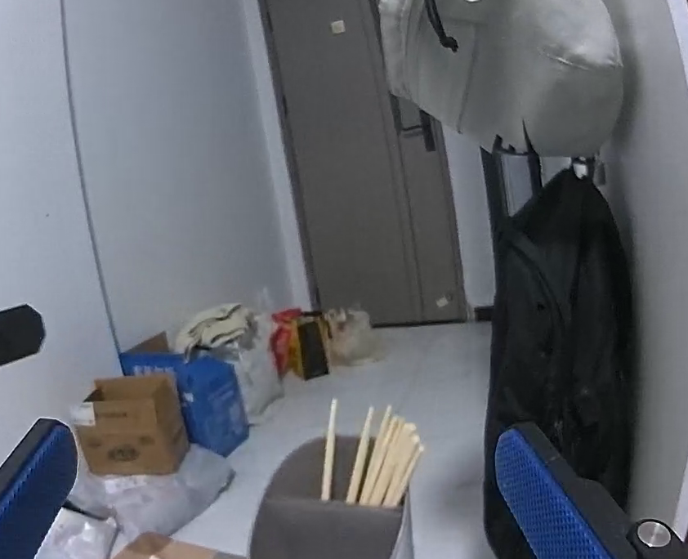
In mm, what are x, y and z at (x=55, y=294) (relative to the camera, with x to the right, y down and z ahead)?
(-782, 42, 1216)

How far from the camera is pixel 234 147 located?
2.292 m

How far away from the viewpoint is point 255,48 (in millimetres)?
2519

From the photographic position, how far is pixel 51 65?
1220mm

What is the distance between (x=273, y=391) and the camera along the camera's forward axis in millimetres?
1817

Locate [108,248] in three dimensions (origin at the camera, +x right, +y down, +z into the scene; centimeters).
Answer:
(-72.8, -9.8, 144.2)

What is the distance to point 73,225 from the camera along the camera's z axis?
1301mm

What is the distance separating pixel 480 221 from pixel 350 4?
1.319m

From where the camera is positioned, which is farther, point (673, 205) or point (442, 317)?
point (442, 317)

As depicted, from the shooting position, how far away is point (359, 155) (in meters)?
2.563

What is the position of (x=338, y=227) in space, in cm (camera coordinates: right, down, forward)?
(-2.7, -27.6, 268.6)

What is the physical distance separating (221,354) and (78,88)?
3.213 ft

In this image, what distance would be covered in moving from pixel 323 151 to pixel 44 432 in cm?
262.4

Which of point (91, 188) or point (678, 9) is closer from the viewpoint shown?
point (678, 9)

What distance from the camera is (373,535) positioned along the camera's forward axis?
309 millimetres

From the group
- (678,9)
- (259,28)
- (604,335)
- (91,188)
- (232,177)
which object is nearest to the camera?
(678,9)

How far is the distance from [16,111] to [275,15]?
1803mm

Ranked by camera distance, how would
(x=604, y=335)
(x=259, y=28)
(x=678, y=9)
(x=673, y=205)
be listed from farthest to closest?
(x=259, y=28), (x=604, y=335), (x=673, y=205), (x=678, y=9)

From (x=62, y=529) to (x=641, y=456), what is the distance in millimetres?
1187

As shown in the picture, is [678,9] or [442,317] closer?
[678,9]

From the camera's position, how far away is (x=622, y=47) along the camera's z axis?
0.339 m

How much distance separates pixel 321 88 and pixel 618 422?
2.426 m

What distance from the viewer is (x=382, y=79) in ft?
7.979
